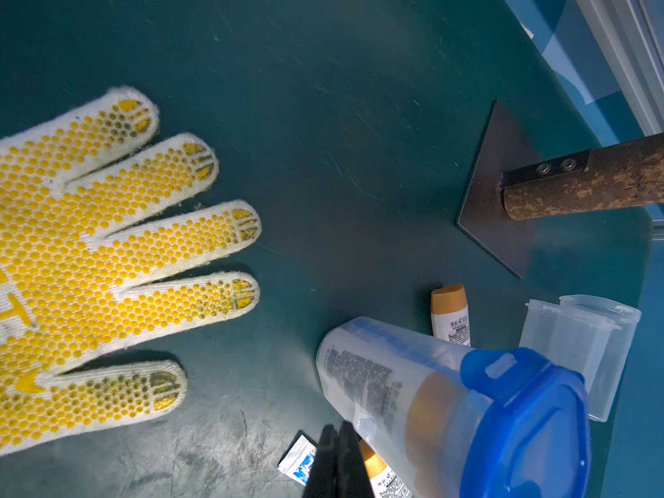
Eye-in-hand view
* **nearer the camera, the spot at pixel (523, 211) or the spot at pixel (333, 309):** The spot at pixel (333, 309)
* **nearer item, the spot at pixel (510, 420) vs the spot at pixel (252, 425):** The spot at pixel (510, 420)
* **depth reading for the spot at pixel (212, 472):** 179 mm
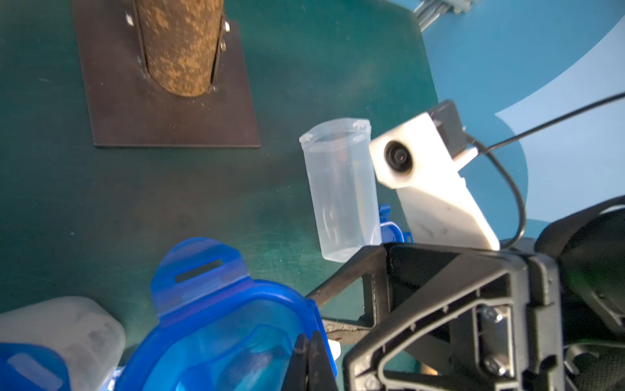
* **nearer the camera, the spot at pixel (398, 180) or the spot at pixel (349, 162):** The spot at pixel (398, 180)
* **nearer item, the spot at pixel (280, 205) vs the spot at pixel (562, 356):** The spot at pixel (562, 356)
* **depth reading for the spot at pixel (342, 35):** 334 mm
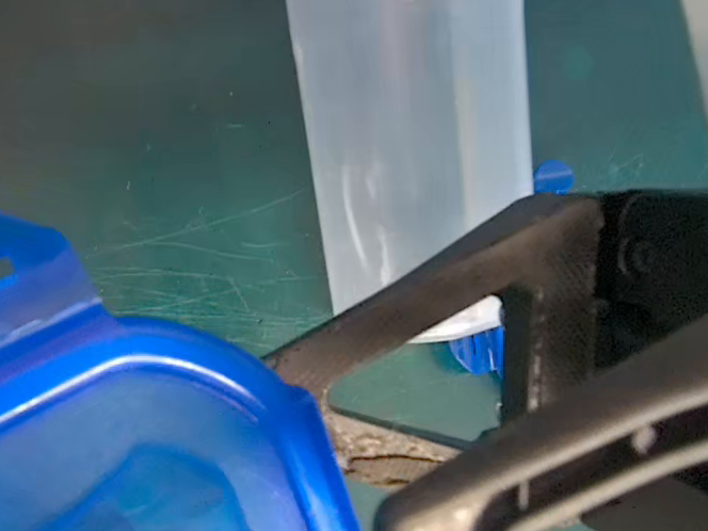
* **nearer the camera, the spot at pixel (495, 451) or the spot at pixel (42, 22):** The spot at pixel (495, 451)
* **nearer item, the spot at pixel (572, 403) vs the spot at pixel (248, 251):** The spot at pixel (572, 403)
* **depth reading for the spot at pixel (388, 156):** 227 mm
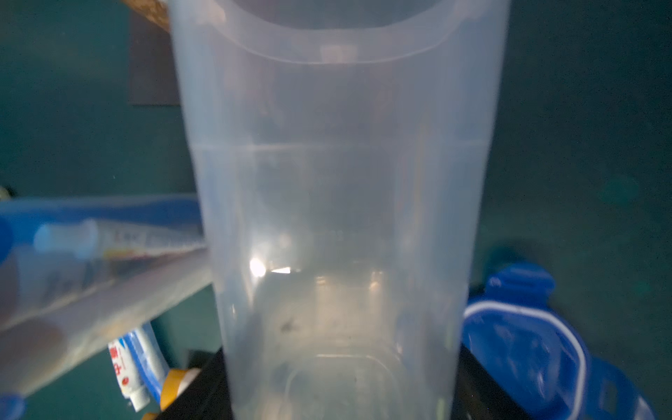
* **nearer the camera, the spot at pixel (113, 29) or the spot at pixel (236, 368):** The spot at pixel (236, 368)
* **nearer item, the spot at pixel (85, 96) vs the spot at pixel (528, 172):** The spot at pixel (528, 172)
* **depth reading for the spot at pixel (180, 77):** 201 mm
